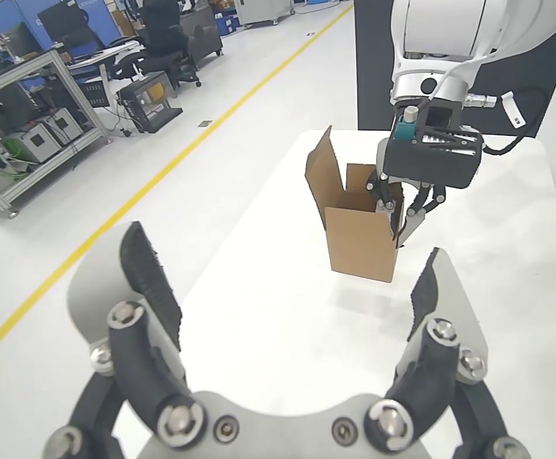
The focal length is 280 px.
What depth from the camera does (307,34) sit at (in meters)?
4.279

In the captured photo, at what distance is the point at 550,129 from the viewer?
1.631 meters

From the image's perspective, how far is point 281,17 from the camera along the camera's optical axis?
5706mm

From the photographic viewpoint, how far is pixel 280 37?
455.7 cm

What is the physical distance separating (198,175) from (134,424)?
1886mm

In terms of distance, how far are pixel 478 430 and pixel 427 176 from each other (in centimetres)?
18.9

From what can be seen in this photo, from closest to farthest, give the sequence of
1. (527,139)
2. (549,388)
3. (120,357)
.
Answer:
1. (120,357)
2. (549,388)
3. (527,139)

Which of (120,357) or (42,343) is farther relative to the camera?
(42,343)

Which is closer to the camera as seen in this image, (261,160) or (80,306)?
(80,306)

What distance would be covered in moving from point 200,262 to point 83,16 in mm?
2474

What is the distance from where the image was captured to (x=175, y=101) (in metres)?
3.381

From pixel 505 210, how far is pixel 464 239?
0.108 m

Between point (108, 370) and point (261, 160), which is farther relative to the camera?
point (261, 160)

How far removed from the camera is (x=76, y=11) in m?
2.256

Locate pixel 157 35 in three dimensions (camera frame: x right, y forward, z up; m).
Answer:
(-1.529, 3.483, 2.441)

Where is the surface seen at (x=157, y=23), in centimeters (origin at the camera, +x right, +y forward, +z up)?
(-151.7, 346.0, 259.6)

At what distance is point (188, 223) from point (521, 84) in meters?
1.729

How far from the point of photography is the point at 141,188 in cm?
215.4

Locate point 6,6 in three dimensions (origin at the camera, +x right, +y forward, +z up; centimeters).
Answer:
(-523.0, 491.3, 429.0)

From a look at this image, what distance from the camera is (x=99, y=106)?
289.5 centimetres

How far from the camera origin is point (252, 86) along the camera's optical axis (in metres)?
3.183

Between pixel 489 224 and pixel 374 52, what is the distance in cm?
95.1

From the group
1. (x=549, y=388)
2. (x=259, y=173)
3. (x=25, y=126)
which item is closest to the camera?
(x=549, y=388)
